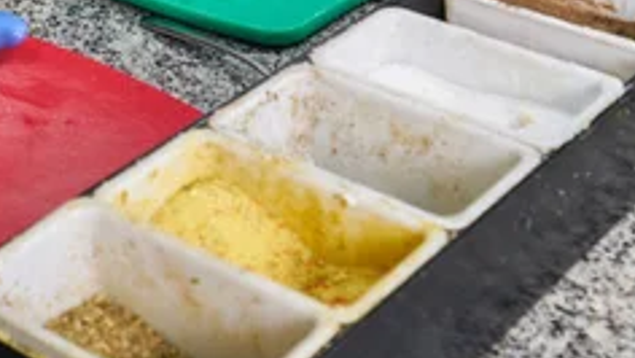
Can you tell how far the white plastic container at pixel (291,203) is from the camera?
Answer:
1.090 m
